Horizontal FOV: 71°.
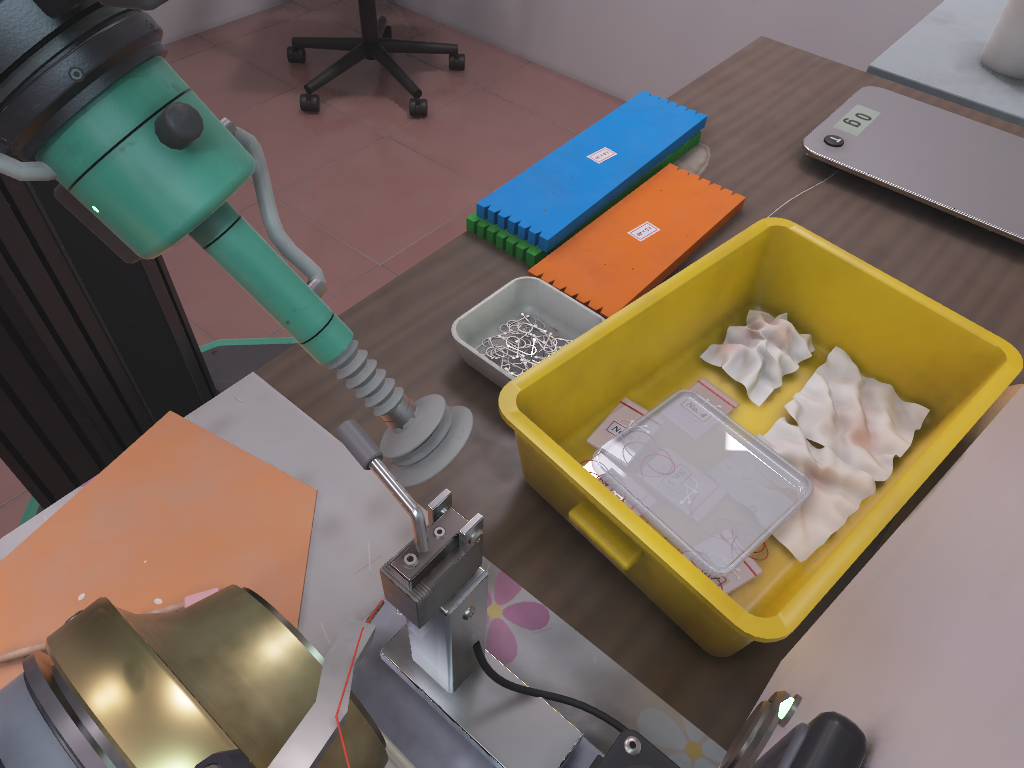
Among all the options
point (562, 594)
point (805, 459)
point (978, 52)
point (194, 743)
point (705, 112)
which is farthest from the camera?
point (978, 52)

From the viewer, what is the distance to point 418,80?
2.298 meters

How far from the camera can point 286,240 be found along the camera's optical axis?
0.272 m

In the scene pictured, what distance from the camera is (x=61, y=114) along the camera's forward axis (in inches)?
8.19

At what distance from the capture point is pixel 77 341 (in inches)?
26.63

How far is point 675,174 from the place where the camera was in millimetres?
627

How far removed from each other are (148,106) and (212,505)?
246mm

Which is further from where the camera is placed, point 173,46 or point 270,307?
point 173,46

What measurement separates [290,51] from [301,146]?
1.624 ft

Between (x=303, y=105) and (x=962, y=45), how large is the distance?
1.729 m

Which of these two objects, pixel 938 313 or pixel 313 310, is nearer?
pixel 313 310

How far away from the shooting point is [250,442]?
0.436 metres

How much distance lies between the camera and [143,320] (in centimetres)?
82.6

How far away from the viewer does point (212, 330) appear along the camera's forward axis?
1.535 metres

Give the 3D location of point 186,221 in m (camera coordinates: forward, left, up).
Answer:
(0.230, 0.104, 0.052)

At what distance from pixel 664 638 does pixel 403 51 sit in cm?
224.3

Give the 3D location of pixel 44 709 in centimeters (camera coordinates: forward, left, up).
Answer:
(16.4, 10.6, -7.4)

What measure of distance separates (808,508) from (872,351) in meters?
0.129

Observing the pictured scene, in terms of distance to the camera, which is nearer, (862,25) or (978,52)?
(978,52)

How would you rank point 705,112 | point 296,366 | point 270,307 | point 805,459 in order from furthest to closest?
1. point 705,112
2. point 296,366
3. point 805,459
4. point 270,307

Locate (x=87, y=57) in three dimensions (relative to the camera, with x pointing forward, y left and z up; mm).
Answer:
(204, 120, 92)

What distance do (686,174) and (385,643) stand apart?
0.465 m

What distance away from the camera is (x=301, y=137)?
80.62 inches
